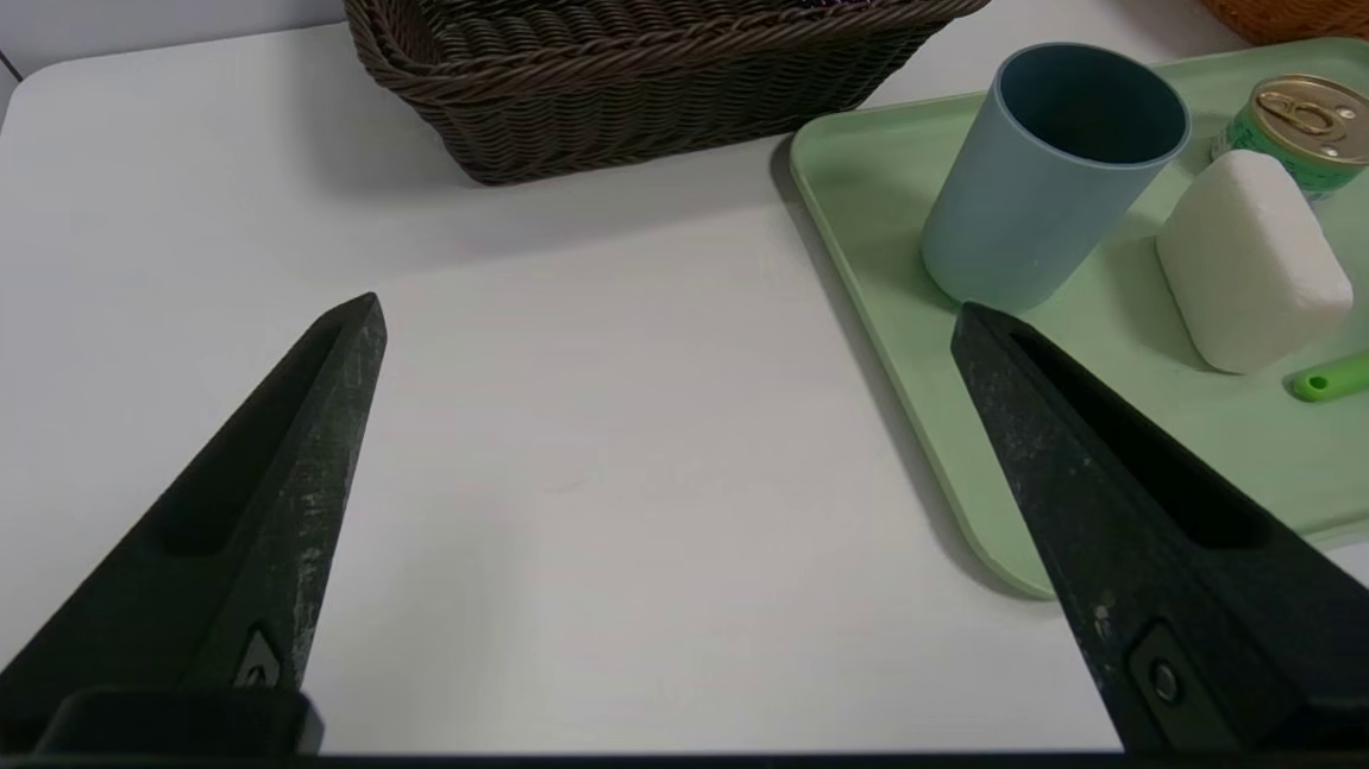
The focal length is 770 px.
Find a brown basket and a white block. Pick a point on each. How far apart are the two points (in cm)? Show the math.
Brown basket: at (615, 77), depth ≈ 32.9 cm
White block: at (1260, 285), depth ≈ 30.9 cm
Offset in the image plane ≈ 27.8 cm
Depth offset = 32.9 - 30.9 = 2.0 cm
Distance = √(offset in the image plane² + depth offset²) = √(27.8² + 2.0²) = 27.9 cm
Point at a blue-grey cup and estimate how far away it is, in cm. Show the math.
Location: (1080, 125)
Edge pixels: (976, 117), (1107, 232)
Size in pixels = √((1107 - 976)² + (232 - 117)²) = 174 px
Real size ≈ 7.0 cm
Depth = focal length × real size / size in pixels = 770 × 7.0 / 174 = 31.0 cm
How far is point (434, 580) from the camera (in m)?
0.30
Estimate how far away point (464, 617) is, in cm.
29.0
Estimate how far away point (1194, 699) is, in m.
0.07
